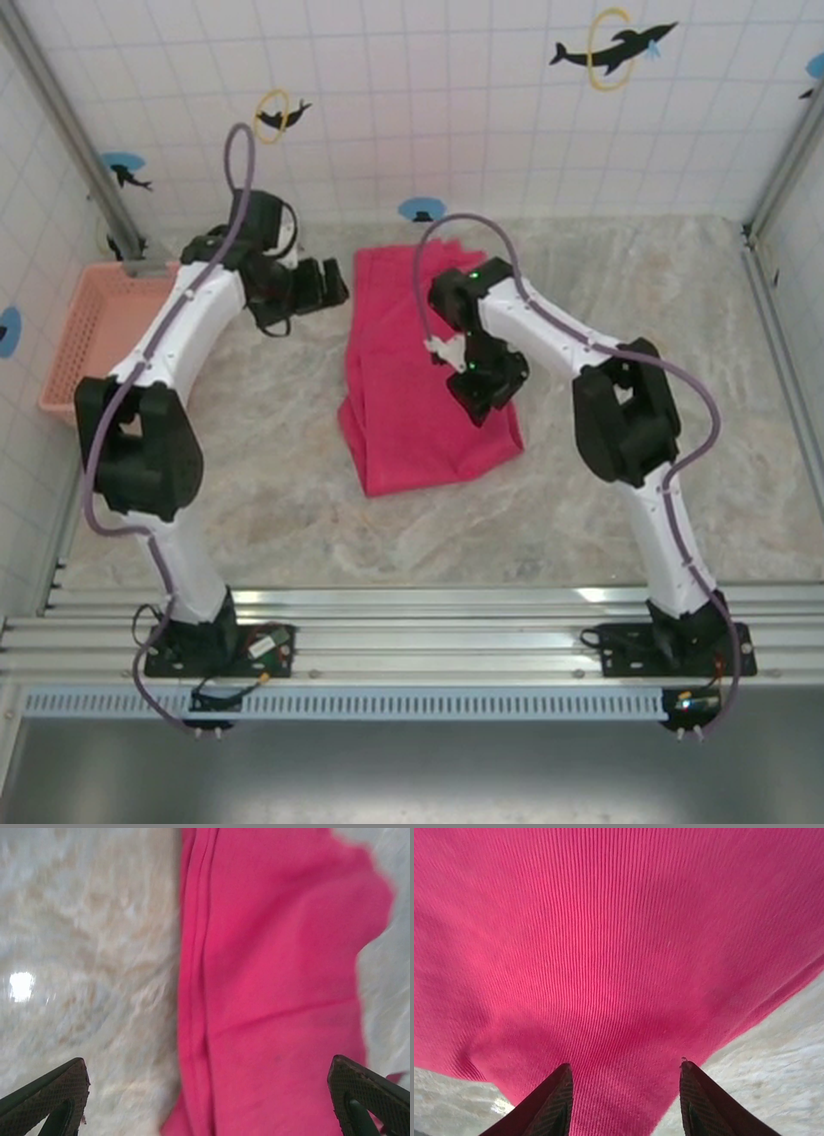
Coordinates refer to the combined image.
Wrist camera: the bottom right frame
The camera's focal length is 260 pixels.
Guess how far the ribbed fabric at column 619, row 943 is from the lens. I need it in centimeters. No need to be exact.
It's 10 centimeters away.

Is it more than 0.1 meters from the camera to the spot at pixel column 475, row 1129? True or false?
True

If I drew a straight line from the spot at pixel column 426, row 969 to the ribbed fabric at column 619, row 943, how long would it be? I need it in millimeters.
Around 84 millimeters.

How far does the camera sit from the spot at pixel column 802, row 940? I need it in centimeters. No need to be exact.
The depth is 10 centimeters.

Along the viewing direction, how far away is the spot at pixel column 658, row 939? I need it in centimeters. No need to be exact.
The camera is 10 centimeters from the spot at pixel column 658, row 939.

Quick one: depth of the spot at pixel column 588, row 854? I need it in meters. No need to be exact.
I'd say 0.08 meters.

